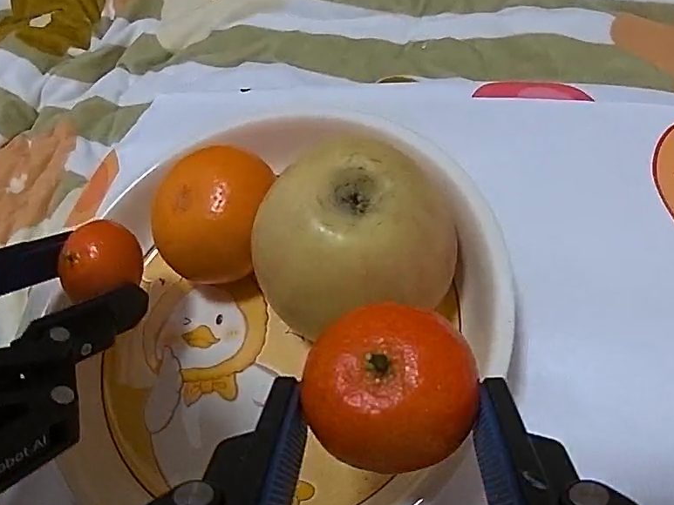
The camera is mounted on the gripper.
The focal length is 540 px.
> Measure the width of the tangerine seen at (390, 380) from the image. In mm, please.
38 mm.
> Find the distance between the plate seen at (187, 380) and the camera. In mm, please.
210 mm.
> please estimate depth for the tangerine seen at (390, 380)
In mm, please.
104 mm.
